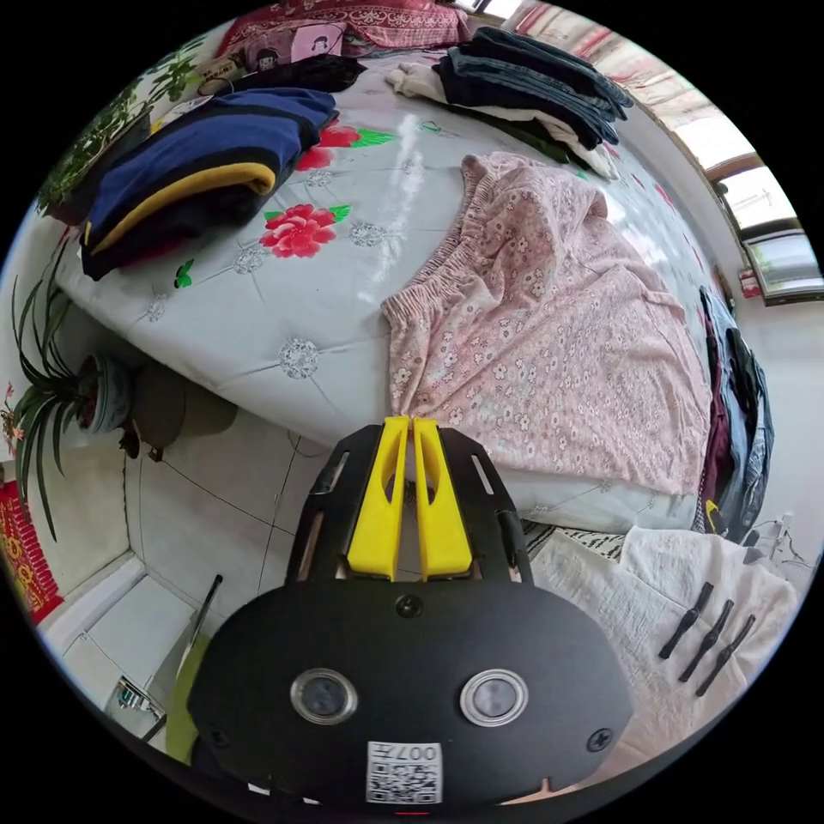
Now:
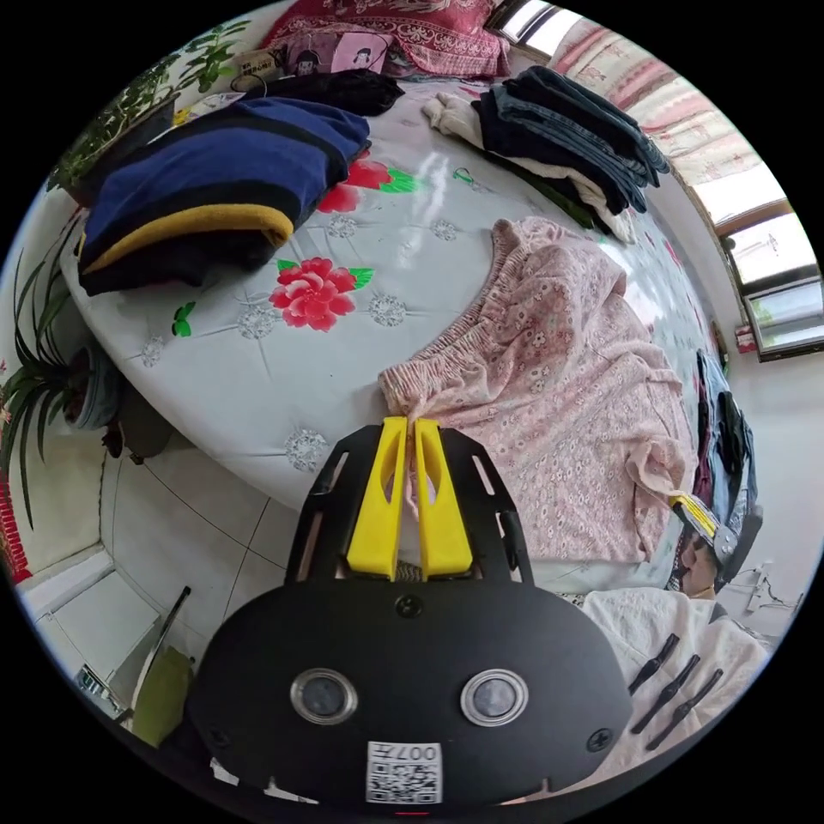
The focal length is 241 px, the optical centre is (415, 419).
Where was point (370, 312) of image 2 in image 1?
[350, 238]
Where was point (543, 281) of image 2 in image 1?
[512, 193]
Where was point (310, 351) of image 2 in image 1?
[298, 274]
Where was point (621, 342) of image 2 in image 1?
[609, 258]
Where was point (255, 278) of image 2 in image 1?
[245, 229]
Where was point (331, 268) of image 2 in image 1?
[313, 210]
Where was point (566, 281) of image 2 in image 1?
[533, 189]
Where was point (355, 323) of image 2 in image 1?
[337, 247]
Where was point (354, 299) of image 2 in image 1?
[334, 230]
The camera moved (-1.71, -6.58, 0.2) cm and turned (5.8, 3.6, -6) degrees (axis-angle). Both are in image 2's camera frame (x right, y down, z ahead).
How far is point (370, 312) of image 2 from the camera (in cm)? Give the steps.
In image 1: (350, 238)
Lens distortion: too large to triangulate
Depth ~ 20.0 cm
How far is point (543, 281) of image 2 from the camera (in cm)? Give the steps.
In image 1: (512, 193)
Lens distortion: too large to triangulate
Depth ~ 19.3 cm
